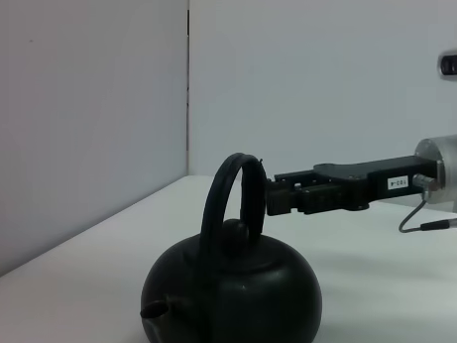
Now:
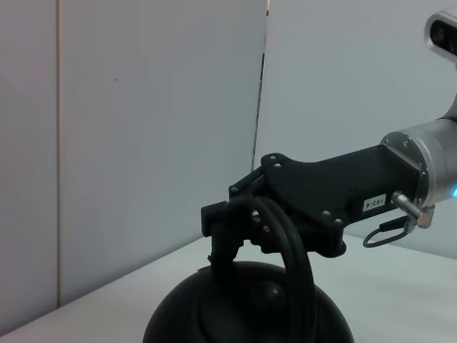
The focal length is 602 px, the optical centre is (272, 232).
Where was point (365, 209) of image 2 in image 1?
moved
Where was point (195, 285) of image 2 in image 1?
moved
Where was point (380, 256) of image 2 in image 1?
hidden
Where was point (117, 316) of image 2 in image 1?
[54, 284]
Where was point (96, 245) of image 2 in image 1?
[26, 213]
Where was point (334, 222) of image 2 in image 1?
moved
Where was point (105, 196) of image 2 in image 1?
[31, 163]
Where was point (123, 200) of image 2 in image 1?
[51, 166]
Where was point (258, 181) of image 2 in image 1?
moved
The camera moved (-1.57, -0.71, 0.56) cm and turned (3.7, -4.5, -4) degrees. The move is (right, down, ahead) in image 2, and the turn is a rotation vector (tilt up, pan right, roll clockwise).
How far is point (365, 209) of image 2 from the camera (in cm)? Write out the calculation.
Same point in image 1: it moved, so can't triangulate
Depth by eye ~ 36.6 cm
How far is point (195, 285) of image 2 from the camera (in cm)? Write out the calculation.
Same point in image 1: it moved, so can't triangulate
Depth by eye ~ 35.3 cm
